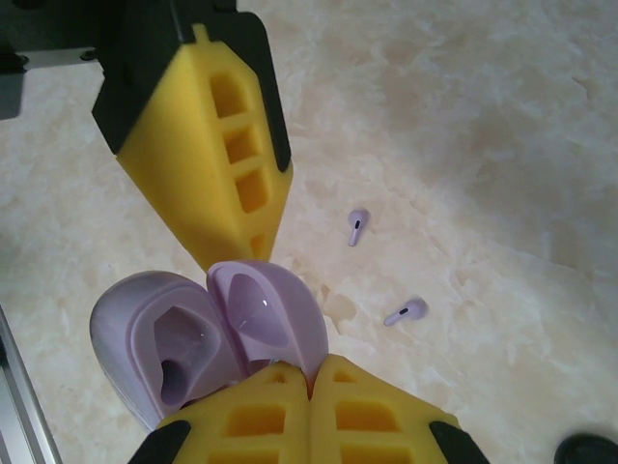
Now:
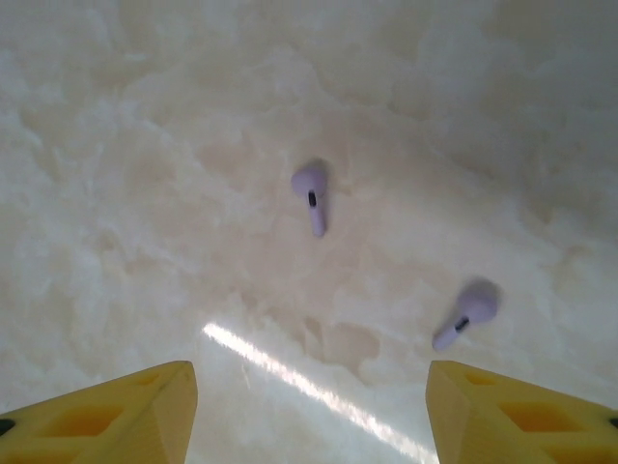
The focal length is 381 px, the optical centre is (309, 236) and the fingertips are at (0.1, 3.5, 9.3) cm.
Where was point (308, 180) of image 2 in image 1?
[358, 216]
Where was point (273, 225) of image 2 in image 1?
[328, 232]
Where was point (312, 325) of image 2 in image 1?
[324, 289]
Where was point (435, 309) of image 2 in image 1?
[392, 305]
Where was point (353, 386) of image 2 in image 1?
[332, 331]
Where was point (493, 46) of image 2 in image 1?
[466, 199]
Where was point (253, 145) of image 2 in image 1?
[337, 191]
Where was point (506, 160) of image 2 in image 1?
[454, 249]
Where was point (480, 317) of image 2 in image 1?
[413, 313]
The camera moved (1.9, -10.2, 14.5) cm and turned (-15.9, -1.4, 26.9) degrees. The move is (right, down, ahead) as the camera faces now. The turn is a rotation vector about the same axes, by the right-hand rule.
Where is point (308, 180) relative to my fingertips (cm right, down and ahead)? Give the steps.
In image 1: (358, 216)
Lens distortion: small
Without the rotation = (358, 216) rotated by (15.9, 1.4, -26.9) degrees = (330, 85)
Parallax in y = 85 − 180 = -95 px
Pixels from centre = 85 − 236 = -151 px
Depth = (focal length × move down − pixels from centre × move ahead) / parallax = (381 × (-10.2) − (-151) × 14.5) / (-95) = (-3886.2 − (-2189.5)) / (-95) = -1696.7 / (-95) = 17.9 cm
Right of the camera = (x − centre x) × depth / focal length = (308 − 309) × 17.9 / 381 = 0.0 cm
Down from the camera = (y − centre y) × depth / focal length = (180 − 236) × 17.9 / 381 = -2.6 cm
From the fingertips = (right, down, depth) − fingertips = (0.0, -2.6, 17.9) − (0.1, 3.5, 9.3) = (-0.1, -6.1, 8.6) cm
Would closing now pinch that exact spot? no
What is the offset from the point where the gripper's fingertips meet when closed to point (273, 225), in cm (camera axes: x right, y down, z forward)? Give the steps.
In image 1: (328, 232)
Lens distortion: small
Without the rotation = (328, 232) rotated by (15.9, 1.4, -26.9) degrees = (309, 116)
Parallax in y = 116 − 225 = -109 px
Pixels from centre = 116 − 236 = -120 px
Depth = (focal length × move down − pixels from centre × move ahead) / parallax = (381 × (-10.2) − (-120) × 14.5) / (-109) = (-3886.2 − (-1740)) / (-109) = -2146.2 / (-109) = 19.7 cm
Right of the camera = (x − centre x) × depth / focal length = (273 − 309) × 19.7 / 381 = -1.9 cm
Down from the camera = (y − centre y) × depth / focal length = (225 − 236) × 19.7 / 381 = -0.6 cm
From the fingertips = (right, down, depth) − fingertips = (-1.9, -0.6, 19.7) − (0.1, 3.5, 9.3) = (-2.0, -4.1, 10.4) cm
Would closing now pinch that exact spot? no
